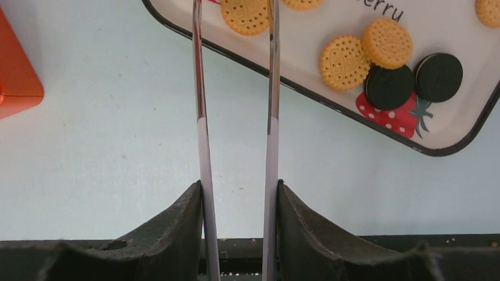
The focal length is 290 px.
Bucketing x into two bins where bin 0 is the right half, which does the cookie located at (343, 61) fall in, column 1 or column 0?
Column 0
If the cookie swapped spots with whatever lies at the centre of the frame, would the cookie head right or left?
Left
